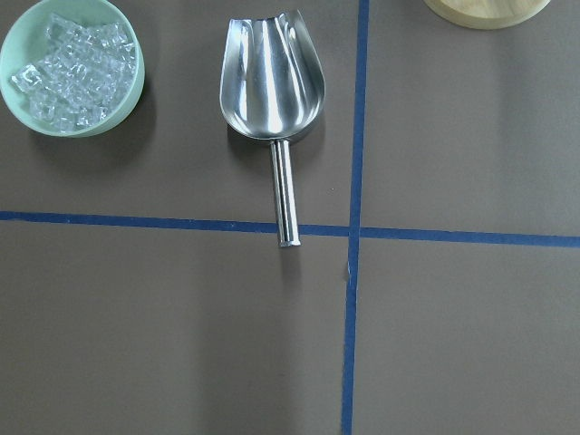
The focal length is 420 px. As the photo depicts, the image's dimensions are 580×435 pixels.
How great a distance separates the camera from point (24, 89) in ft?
1.301

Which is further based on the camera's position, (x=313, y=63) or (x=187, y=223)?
(x=187, y=223)

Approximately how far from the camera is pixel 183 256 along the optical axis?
413mm

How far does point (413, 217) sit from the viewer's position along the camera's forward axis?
39.9 cm

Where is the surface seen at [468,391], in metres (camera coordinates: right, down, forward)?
(0.161, 0.160, 0.382)

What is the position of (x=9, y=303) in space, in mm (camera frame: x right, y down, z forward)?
(-285, 88, 422)

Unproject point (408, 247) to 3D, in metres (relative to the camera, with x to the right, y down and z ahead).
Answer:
(0.111, 0.030, 0.397)

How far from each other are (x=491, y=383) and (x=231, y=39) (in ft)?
1.316

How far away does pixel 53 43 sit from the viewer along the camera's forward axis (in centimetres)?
40.4

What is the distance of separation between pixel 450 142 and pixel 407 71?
82 millimetres

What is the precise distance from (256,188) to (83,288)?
199 millimetres

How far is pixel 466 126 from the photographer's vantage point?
1.320 feet

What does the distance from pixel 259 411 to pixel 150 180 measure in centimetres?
24.8

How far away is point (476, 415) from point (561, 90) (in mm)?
315

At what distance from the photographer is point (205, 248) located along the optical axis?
0.412m

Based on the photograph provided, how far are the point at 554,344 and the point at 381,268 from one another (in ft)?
0.551

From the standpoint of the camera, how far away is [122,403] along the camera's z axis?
40.5cm

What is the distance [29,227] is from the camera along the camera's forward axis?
428 mm

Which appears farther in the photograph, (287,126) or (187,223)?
(187,223)

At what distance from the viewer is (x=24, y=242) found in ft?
1.400
